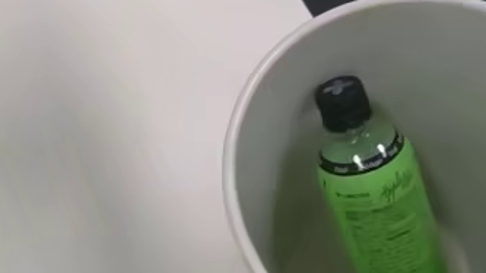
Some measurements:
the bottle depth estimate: 0.34 m
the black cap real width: 0.03 m
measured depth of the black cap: 0.35 m
